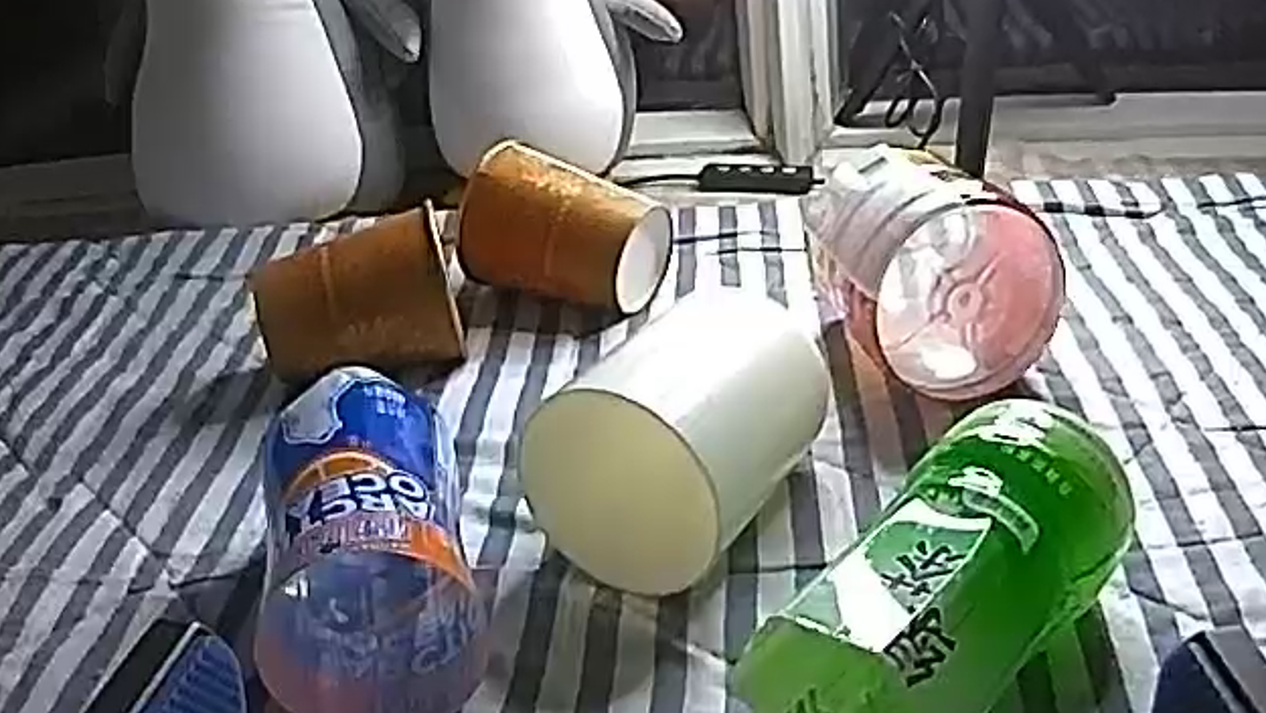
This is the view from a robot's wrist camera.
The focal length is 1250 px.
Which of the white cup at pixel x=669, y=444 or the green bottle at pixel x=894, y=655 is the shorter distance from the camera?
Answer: Should be the green bottle.
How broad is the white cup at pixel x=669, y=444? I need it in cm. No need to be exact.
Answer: Around 7 cm across.
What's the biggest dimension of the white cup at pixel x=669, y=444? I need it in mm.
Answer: 114 mm.
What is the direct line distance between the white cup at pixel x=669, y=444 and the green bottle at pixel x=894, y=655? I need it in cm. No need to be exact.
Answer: About 11 cm.
